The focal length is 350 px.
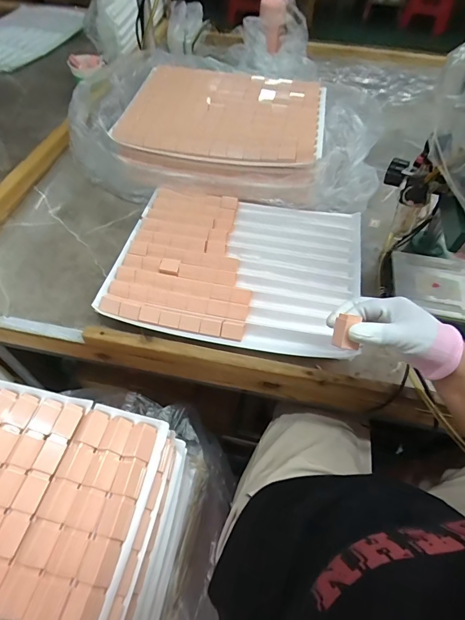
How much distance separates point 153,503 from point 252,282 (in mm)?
334

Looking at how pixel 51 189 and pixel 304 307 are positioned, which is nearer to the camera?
pixel 304 307

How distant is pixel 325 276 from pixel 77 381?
0.67 metres

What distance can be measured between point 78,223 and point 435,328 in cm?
63.2

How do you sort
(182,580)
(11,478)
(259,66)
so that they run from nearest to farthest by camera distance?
(11,478)
(182,580)
(259,66)

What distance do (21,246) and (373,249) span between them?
62.7 cm

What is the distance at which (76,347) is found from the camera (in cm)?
54.1

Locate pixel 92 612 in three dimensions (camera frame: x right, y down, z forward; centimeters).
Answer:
(-12.2, 26.5, 31.0)

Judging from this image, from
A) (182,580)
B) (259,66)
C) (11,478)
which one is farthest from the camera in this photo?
(259,66)

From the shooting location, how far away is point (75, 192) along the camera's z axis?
71.2cm

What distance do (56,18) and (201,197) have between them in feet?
3.41

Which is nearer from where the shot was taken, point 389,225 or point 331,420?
point 331,420

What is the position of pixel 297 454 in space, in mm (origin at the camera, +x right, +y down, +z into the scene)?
(92, 207, 506)

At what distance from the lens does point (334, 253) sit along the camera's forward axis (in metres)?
0.60

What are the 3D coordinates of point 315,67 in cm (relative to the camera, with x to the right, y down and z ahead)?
(23.1, -67.2, 98.1)

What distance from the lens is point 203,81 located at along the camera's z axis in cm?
72.4

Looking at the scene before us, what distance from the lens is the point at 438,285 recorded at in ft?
1.79

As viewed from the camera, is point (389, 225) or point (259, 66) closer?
point (389, 225)

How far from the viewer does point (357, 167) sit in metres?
0.71

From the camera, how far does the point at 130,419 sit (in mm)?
412

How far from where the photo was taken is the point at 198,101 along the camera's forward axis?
2.213 feet

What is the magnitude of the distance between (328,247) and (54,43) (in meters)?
1.02

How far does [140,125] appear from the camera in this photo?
0.63 metres
